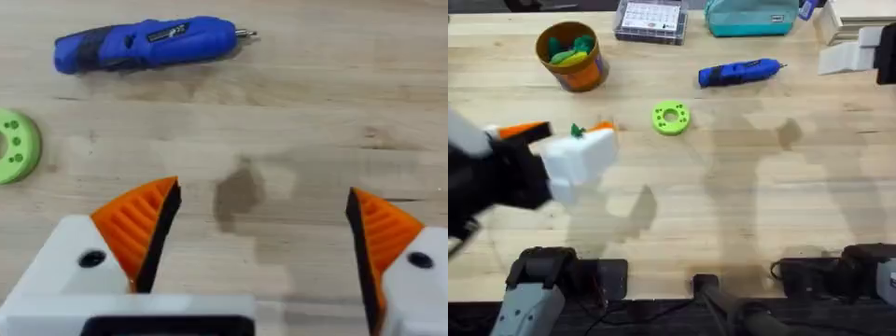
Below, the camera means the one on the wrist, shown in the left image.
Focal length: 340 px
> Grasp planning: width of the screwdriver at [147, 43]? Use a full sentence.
The screwdriver at [147, 43] is approximately 5.3 cm in width.
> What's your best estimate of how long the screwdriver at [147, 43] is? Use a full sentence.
Measured end to end, the screwdriver at [147, 43] is approximately 22.9 cm.
